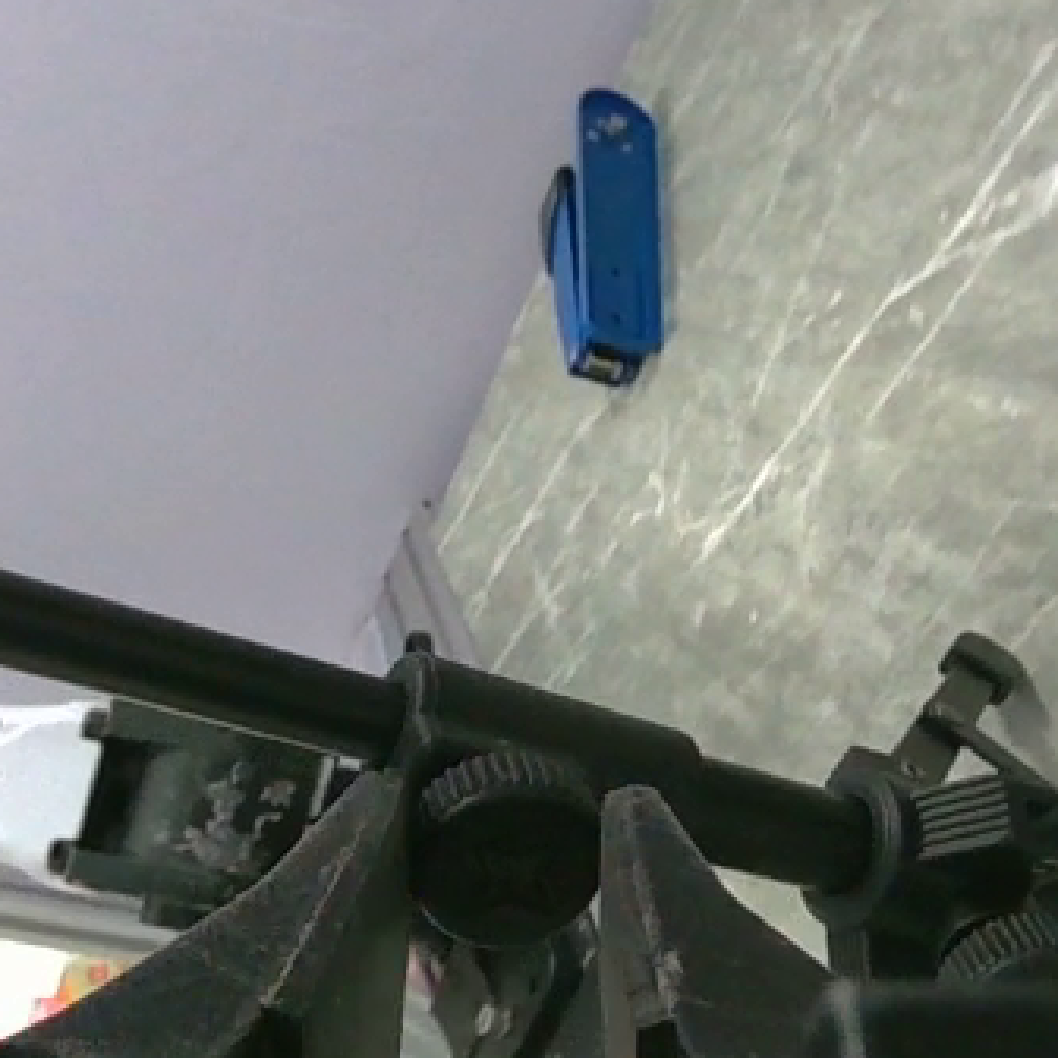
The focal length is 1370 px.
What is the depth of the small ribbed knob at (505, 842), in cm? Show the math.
True size ~ 2.1 cm
Edge pixels: (505, 754), (505, 949)
Size in the image = 949 - 754 = 195 px
Distance from the camera = focal length * true size / size in the image = 1370 * 2.1 / 195 = 14.8 cm
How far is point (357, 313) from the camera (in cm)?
71.9
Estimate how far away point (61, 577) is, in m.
0.74
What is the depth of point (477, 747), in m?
0.15
